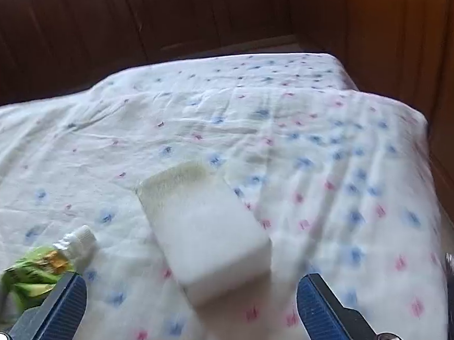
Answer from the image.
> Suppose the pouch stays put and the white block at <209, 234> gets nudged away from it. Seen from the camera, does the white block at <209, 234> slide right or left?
right
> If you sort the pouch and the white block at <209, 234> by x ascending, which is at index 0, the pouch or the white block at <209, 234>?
the pouch
